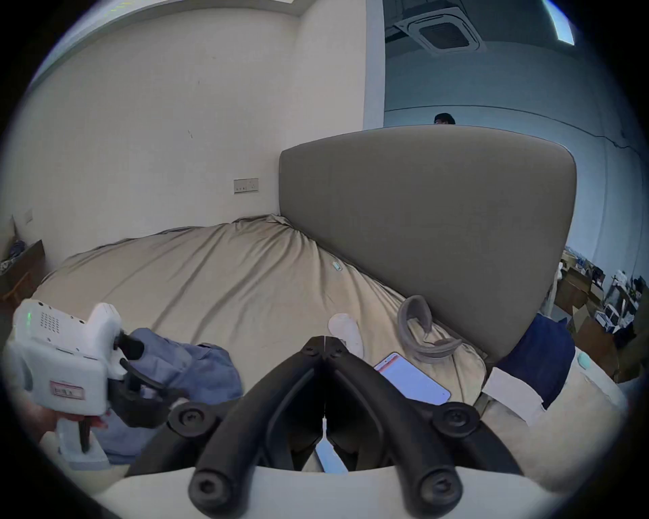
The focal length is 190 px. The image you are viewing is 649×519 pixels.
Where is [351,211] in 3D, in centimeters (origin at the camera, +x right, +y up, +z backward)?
(9.7, 17.4, -66.6)

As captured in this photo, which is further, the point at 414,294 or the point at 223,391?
the point at 414,294

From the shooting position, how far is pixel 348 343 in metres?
0.39

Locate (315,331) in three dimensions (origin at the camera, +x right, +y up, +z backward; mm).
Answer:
(-21, -171, -436)

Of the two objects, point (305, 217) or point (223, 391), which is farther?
point (305, 217)

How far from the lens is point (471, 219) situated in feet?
1.06

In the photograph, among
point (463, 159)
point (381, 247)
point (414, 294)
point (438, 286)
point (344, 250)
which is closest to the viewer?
point (463, 159)

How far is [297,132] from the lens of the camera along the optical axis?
1.07 m

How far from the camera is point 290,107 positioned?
109.1 centimetres

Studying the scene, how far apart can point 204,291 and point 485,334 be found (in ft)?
2.58

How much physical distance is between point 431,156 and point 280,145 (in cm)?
119.4

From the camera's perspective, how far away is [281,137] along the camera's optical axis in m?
1.20

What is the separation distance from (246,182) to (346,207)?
90.7 cm

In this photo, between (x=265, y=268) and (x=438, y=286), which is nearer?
(x=438, y=286)

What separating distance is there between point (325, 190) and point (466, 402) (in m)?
0.85

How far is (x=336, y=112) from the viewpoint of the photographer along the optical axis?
2.359 feet

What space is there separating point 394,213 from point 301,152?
68.6cm

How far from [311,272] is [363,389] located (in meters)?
0.62

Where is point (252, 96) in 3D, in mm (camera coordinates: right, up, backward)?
(-501, 1139, -958)

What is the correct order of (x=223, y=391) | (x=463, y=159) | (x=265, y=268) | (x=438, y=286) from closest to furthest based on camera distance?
1. (x=223, y=391)
2. (x=463, y=159)
3. (x=438, y=286)
4. (x=265, y=268)

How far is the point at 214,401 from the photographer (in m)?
0.24

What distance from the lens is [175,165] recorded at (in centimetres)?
91.3

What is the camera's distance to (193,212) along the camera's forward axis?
3.653 feet
